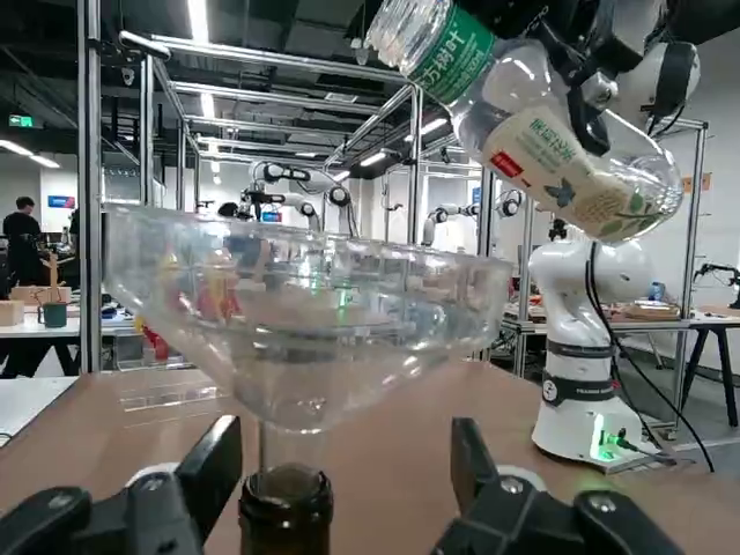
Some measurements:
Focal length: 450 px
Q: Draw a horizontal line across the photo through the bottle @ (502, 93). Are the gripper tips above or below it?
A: In the photo, the gripper tips are below the bottle @ (502, 93).
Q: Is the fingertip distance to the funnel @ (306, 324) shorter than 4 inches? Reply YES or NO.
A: YES
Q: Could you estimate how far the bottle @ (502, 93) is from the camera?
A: The depth is 12.5 inches.
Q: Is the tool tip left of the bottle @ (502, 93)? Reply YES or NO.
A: YES
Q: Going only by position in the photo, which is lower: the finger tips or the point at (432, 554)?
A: The point at (432, 554) is lower in the photo.
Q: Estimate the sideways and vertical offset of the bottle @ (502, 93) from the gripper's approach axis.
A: Move the gripper 3.9 inches to the right and 6.5 inches up.
